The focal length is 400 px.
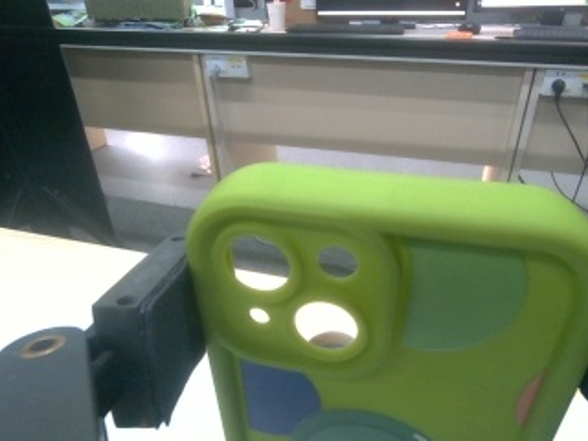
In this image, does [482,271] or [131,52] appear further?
[131,52]

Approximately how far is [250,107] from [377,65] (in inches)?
20.55

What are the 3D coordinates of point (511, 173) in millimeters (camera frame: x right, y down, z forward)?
(789, -170, 1373)

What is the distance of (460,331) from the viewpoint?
0.240ft

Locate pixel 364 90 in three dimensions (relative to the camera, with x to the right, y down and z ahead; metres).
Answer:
(0.255, -0.463, 1.409)

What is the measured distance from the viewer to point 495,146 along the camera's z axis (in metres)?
1.35

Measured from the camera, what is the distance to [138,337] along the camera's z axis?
0.07 m

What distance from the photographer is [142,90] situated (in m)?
1.70

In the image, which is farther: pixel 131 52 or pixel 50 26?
pixel 131 52

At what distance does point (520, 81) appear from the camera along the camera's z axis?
1211mm

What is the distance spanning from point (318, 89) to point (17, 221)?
1.14m

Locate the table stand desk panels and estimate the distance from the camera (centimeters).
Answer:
[366,101], 142.7 centimeters

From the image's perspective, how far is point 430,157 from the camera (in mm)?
1456

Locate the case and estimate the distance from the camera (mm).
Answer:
(403, 304), 74 mm

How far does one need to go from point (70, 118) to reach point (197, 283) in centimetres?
139.9

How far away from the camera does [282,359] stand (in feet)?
0.28

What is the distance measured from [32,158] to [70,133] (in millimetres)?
192

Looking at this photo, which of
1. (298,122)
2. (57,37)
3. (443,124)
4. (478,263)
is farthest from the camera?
(298,122)

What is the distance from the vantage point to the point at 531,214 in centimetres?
6.4
